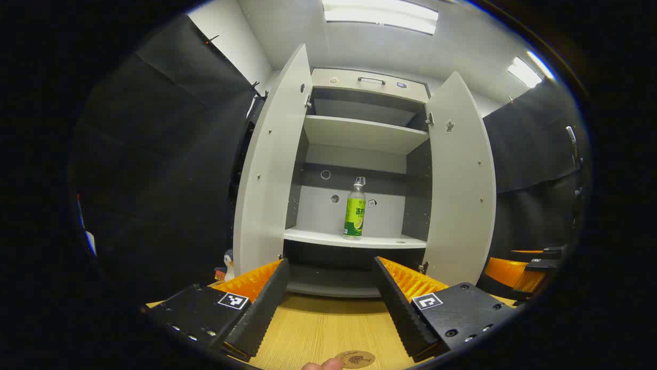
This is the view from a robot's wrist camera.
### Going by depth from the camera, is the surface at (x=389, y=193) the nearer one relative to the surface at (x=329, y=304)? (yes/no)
no

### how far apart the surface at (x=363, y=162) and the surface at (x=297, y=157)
Close to 31.1 centimetres.

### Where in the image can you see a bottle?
(x=355, y=212)

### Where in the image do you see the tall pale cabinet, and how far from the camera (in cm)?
(x=359, y=123), 54.4 centimetres

